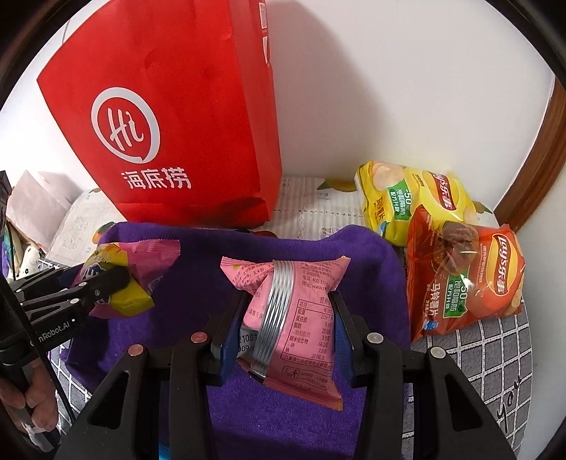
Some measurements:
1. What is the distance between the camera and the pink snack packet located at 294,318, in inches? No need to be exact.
about 4 inches
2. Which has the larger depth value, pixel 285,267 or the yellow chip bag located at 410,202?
the yellow chip bag located at 410,202
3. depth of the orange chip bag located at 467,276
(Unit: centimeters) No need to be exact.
about 15 centimeters
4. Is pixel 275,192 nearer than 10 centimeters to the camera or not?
no
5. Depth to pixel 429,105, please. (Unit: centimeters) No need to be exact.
about 19 centimeters
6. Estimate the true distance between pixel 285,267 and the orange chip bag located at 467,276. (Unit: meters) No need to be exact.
about 0.17 meters
